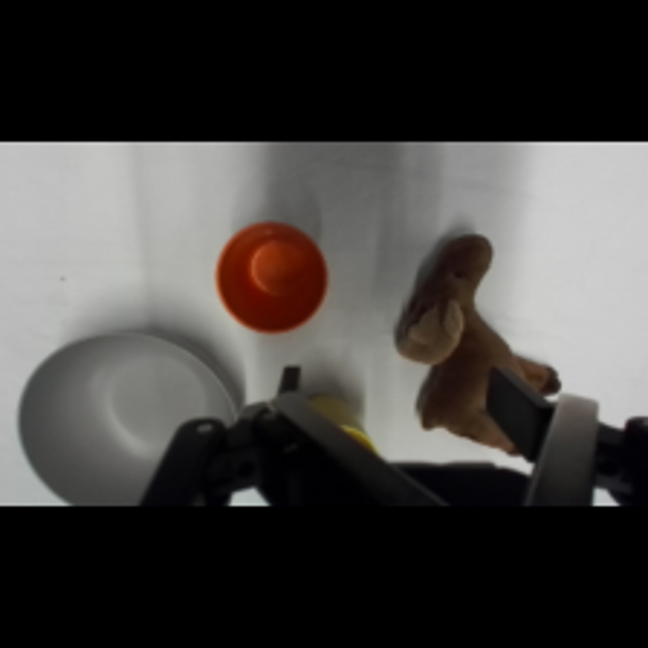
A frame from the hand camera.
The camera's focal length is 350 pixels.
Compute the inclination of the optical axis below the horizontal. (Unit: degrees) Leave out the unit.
76

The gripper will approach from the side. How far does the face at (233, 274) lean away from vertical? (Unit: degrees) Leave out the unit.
9

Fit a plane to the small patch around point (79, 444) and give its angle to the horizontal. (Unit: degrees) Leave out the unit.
62

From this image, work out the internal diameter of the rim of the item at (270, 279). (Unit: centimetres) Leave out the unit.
7

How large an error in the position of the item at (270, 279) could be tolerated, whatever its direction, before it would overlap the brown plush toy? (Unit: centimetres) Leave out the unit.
8

